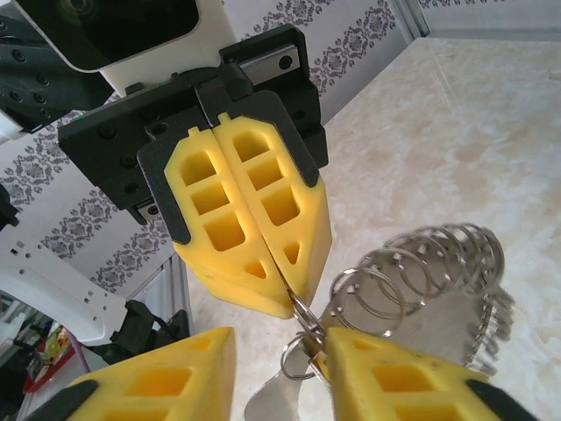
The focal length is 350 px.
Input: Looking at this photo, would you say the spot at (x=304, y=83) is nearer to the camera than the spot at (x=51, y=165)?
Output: yes
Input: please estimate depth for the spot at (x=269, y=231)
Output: 4.1 inches
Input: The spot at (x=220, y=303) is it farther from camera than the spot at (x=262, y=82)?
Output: yes
